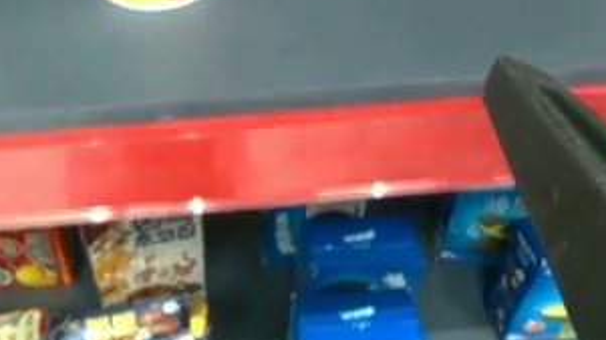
### Estimate the camera's range to the surface at x=268, y=151. A rough figure will do.
approx. 278 mm

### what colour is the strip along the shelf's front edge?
It's red.

### Check the photo: how much farther is the surface at x=121, y=326 than the surface at x=375, y=77? A rough figure will do.
approx. 156 mm

### Is the surface at x=433, y=57 less than 400 mm away from where the picture was taken? Write 1 for yes and 0 for no.
1

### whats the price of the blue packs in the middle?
I can't tell the price of the blue packs from this photo.

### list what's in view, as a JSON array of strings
["grey shelf with a coloured front strip", "dark gripper finger", "blue packages with white lettering", "blue boxes with pictures on them", "brown and white box with animal-like shapes", "red and yellow package", "dark blue and yellow package"]

### What's the camera depth reading for the shelf at x=198, y=153? A rough figure will do.
approx. 270 mm

